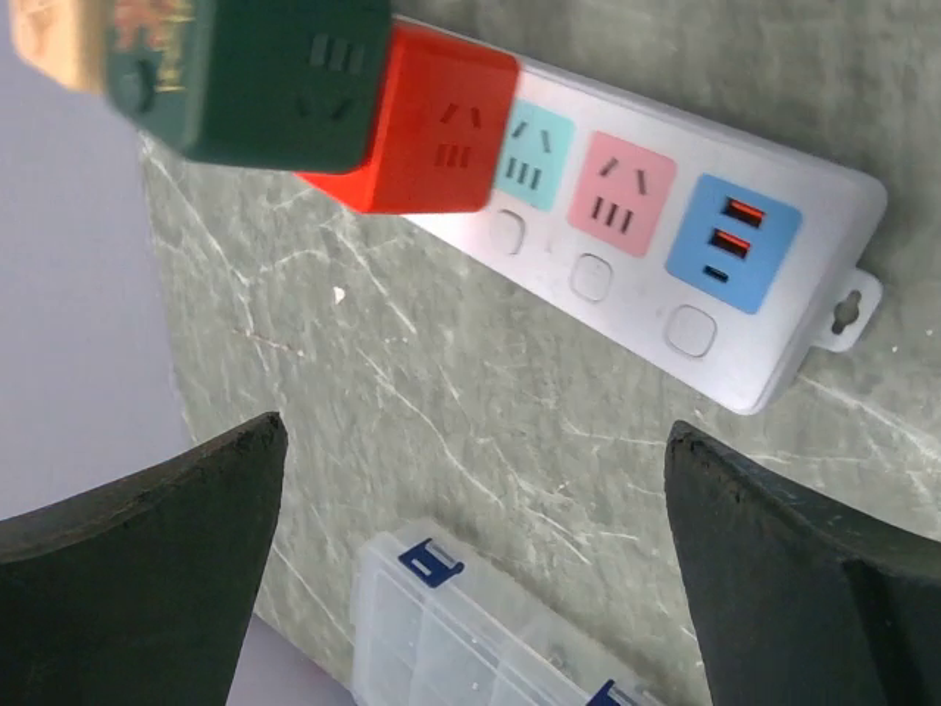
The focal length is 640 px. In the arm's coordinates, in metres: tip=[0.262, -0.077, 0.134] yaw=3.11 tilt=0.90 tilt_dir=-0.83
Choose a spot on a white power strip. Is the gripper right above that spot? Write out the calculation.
White power strip: at (674, 227)
Going straight down, the gripper lands at: (667, 349)
Offset right in the picture ~ -0.001 m
Offset up in the picture ~ 0.041 m
Picture right, in the arm's axes = (cos(yaw), sin(yaw)) = (cos(3.11), sin(3.11)) = (-1.000, 0.032)
Picture up, in the arm's axes = (-sin(yaw), cos(yaw)) = (-0.032, -1.000)
Move = offset right * picture right + offset up * picture up = -0.001 * (-1.000, 0.032) + 0.041 * (-0.032, -1.000) = (0.000, -0.041) m
Target = tip + move = (0.262, -0.077) + (0.000, -0.041) = (0.262, -0.118) m
Length of the move = sqrt(0.000**2 + (-0.041)**2) = 0.041 m
Lined up (within 0.02 m)? 0.041 >= 0.02, so no
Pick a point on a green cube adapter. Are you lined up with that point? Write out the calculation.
Green cube adapter: at (244, 77)
Going straight down, the gripper lands at: (667, 349)
Offset right in the picture ~ -0.069 m
Offset up in the picture ~ 0.081 m
Picture right, in the arm's axes = (cos(yaw), sin(yaw)) = (cos(3.11), sin(3.11)) = (-1.000, 0.032)
Picture up, in the arm's axes = (-sin(yaw), cos(yaw)) = (-0.032, -1.000)
Move = offset right * picture right + offset up * picture up = -0.069 * (-1.000, 0.032) + 0.081 * (-0.032, -1.000) = (0.066, -0.083) m
Target = tip + move = (0.262, -0.077) + (0.066, -0.083) = (0.328, -0.160) m
Length of the move = sqrt(0.066**2 + (-0.083)**2) = 0.106 m
Lined up (within 0.02 m)? 0.106 >= 0.02, so no
